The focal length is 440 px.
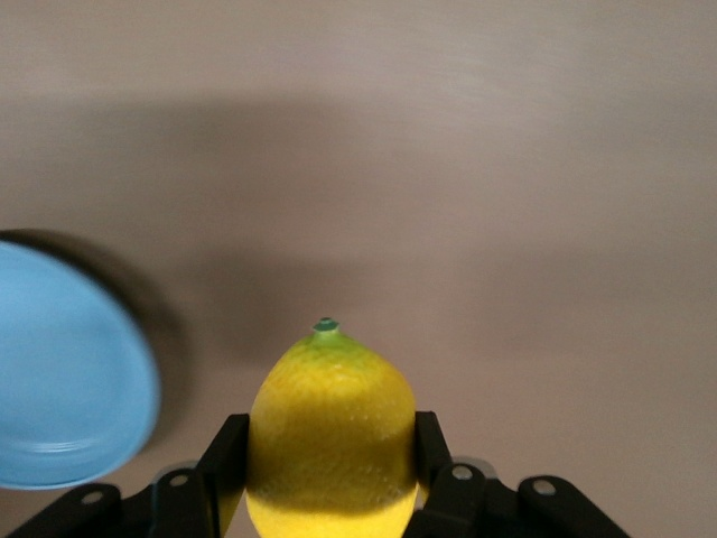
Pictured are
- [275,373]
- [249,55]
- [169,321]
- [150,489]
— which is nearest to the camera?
[150,489]

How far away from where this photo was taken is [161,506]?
0.10 metres

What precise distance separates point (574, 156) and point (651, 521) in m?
0.34

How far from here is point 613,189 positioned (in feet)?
0.90

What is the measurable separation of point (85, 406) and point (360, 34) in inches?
12.60

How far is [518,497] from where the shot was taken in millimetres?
107

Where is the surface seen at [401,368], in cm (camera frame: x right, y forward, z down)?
(3.0, 32.1, 7.2)

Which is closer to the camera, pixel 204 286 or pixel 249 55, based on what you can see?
pixel 249 55

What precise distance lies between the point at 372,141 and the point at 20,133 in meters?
0.21

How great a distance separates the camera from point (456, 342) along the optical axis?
1.031ft

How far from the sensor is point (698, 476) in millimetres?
367

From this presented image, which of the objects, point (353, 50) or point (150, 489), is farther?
point (353, 50)

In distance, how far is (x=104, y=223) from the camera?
27.8cm

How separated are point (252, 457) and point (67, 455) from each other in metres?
0.28

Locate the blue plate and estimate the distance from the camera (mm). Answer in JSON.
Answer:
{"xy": [62, 369], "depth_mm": 310}

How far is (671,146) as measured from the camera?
0.27 meters

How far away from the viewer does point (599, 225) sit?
28.4cm

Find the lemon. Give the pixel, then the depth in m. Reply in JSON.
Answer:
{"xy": [331, 433], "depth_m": 0.124}

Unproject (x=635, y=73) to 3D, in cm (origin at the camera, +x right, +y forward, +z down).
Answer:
(16.0, 25.0, -11.5)
